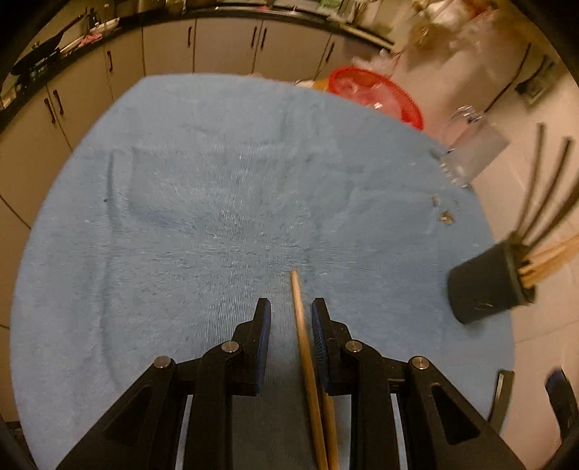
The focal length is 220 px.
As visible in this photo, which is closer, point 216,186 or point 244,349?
point 244,349

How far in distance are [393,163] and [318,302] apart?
256mm

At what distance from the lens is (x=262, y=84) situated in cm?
29.2

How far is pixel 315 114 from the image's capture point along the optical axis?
0.914ft

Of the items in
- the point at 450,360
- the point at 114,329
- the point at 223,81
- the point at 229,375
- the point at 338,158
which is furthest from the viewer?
the point at 223,81

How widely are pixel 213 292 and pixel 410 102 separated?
32.56 inches

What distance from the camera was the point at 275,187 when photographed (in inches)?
7.90

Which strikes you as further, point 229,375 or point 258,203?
point 258,203

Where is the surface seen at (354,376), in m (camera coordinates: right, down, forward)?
(0.023, 0.044, 0.065)

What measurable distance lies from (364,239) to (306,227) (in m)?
0.058

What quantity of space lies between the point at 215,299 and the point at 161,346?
52mm

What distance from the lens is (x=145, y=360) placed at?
0.114 meters

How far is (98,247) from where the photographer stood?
135 millimetres

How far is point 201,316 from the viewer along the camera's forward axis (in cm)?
14.0

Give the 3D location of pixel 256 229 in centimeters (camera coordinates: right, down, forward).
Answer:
(-2.6, -1.5, 17.8)

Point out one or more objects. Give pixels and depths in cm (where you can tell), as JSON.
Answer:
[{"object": "red basket", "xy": [376, 94], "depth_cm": 46.2}, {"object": "round table", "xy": [181, 217], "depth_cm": 16.6}, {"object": "clear plastic container", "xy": [474, 152]}]

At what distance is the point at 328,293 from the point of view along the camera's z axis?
17.0 cm

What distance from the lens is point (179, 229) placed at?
0.529ft
